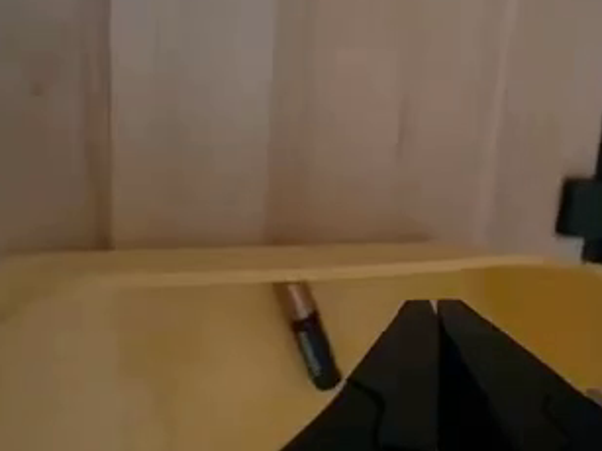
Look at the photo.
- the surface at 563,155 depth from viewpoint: 0.250 m
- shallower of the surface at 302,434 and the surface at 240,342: The surface at 302,434
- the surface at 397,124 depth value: 0.214 m
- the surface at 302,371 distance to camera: 0.217 m
